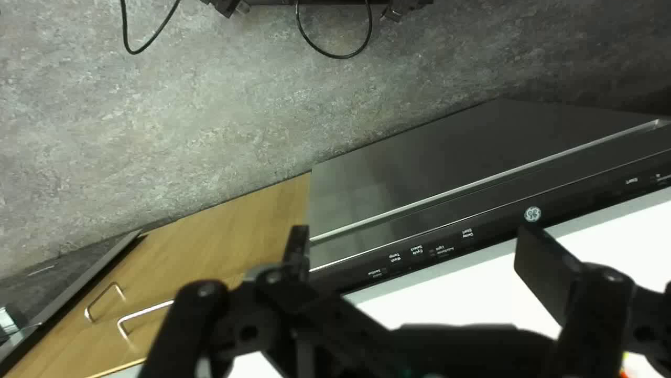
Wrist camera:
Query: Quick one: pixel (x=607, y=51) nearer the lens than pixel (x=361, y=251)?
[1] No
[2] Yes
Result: 1
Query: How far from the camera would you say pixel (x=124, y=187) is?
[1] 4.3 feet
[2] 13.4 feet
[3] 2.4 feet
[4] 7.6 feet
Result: 1
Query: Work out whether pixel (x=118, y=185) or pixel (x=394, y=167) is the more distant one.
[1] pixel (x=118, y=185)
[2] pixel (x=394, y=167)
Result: 1
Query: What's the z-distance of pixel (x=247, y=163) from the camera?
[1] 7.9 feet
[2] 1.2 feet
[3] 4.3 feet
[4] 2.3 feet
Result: 3
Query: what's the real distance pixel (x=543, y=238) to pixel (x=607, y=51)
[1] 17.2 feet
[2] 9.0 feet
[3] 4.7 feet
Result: 3
